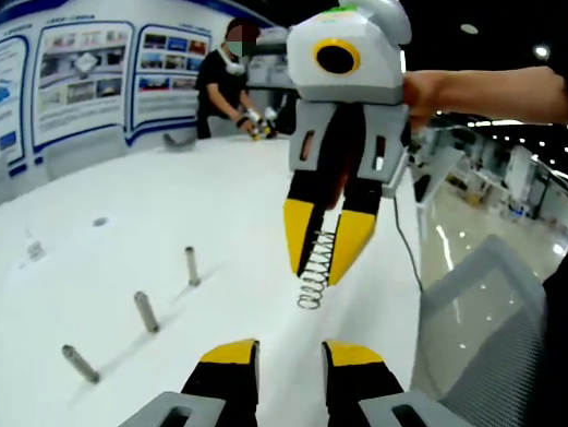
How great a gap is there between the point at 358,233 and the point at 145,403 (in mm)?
234

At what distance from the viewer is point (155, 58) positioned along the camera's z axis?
162.4 centimetres

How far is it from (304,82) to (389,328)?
0.290m

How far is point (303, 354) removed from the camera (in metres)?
0.214

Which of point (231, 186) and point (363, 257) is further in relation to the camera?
point (231, 186)

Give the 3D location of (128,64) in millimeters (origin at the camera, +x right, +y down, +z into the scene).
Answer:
(-1392, -1377, 1412)

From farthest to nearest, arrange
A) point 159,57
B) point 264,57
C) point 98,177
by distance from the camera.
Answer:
point 264,57 → point 159,57 → point 98,177

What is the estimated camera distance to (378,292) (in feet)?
1.034

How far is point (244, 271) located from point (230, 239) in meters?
0.086

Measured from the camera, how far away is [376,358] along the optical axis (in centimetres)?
7.6

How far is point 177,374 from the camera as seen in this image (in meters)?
0.168

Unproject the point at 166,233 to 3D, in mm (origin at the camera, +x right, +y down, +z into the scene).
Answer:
(-215, 32, 384)

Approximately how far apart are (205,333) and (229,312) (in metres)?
0.042

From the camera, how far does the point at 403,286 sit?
330 millimetres

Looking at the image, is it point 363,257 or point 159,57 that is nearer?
point 363,257

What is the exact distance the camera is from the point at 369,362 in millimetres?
75

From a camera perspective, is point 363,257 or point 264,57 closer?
point 363,257

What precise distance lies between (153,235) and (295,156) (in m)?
0.333

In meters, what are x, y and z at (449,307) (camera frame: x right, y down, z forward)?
(0.249, 0.134, 0.260)

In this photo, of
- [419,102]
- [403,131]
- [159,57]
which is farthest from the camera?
[159,57]

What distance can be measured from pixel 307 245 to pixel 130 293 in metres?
0.257

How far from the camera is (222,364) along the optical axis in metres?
0.073

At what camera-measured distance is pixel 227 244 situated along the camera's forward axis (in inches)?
15.04
